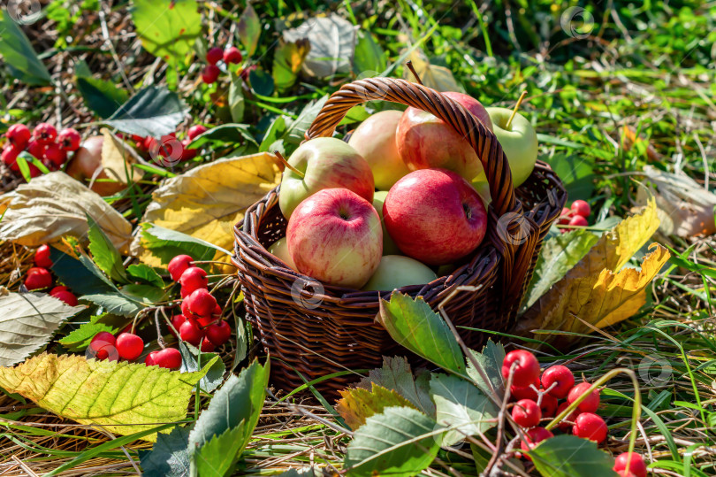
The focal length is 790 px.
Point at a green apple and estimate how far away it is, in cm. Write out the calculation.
Position in the image: (323, 173)
Endpoints: (281, 182), (367, 162)
Size in pixels = sqrt((367 - 281)**2 + (182 - 162)**2) = 88 px
Physical size ~ 6.0 cm
Distance from the camera = focal length * physical size / size in pixels = 790 * 6.0 / 88 = 53.9 cm
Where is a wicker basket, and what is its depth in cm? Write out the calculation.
Position in the image: (350, 314)
Endpoints: (257, 335), (549, 168)
Size in pixels = sqrt((549 - 257)**2 + (335 - 168)**2) = 336 px
Physical size ~ 21.3 cm
Distance from the camera = focal length * physical size / size in pixels = 790 * 21.3 / 336 = 50.1 cm
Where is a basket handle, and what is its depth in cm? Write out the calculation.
Position in the image: (435, 108)
Endpoints: (341, 87), (509, 168)
Size in pixels = sqrt((509 - 341)**2 + (168 - 87)**2) = 187 px
Physical size ~ 11.8 cm
Distance from the camera = focal length * physical size / size in pixels = 790 * 11.8 / 187 = 49.9 cm
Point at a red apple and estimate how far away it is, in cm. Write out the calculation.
Position in the image: (435, 216)
Endpoints: (385, 197), (483, 234)
Size in pixels = sqrt((483 - 385)**2 + (234 - 197)**2) = 105 px
Physical size ~ 6.8 cm
Distance from the camera = focal length * physical size / size in pixels = 790 * 6.8 / 105 = 51.2 cm
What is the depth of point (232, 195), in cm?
65.0
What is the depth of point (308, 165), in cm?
53.9
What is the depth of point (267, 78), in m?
0.795
